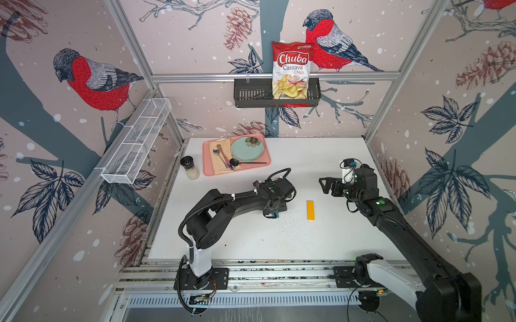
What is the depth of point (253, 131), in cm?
123.1
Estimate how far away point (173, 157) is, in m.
1.201
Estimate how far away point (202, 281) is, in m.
0.644
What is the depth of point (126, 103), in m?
0.817
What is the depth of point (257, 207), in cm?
61.7
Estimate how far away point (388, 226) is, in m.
0.526
